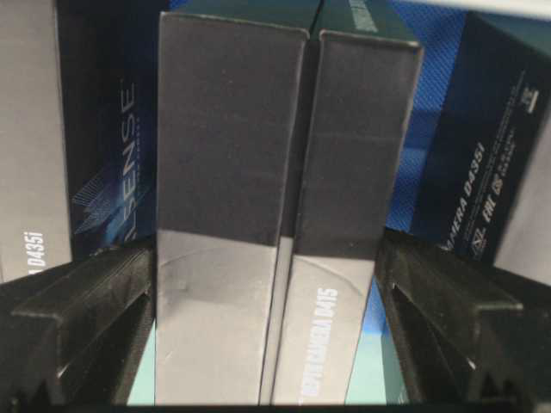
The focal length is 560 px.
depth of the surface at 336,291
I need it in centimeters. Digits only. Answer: 14.4
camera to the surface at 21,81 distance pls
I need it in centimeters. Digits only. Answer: 13.8
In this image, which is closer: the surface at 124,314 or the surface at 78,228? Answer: surface at 124,314
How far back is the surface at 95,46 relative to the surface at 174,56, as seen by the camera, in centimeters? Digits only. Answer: 3.5
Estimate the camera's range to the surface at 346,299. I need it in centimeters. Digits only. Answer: 14.5
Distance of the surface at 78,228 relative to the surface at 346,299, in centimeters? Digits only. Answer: 7.8
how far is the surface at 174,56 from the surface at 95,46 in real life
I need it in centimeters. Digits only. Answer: 4.7
